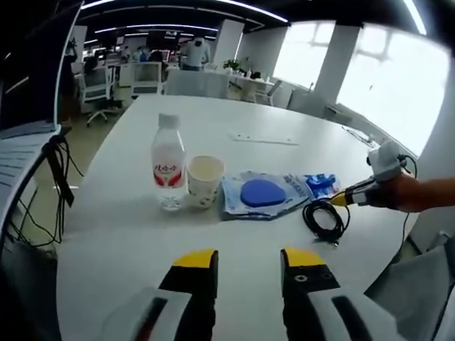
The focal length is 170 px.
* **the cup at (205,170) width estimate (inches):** 2.1
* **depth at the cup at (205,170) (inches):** 11.9
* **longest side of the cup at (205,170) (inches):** 3.8
